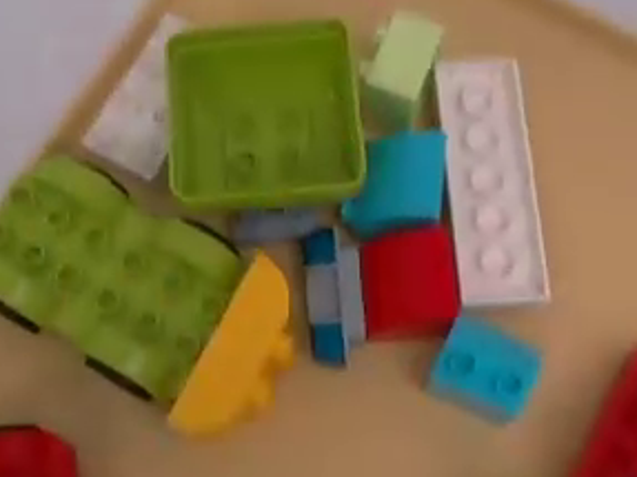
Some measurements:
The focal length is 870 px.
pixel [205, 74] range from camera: 31.4 centimetres.
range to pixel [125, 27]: 35.9 centimetres.
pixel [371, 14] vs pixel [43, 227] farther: Pixel [371, 14].
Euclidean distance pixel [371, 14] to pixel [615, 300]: 14.8 centimetres.
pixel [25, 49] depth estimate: 35.7 centimetres.
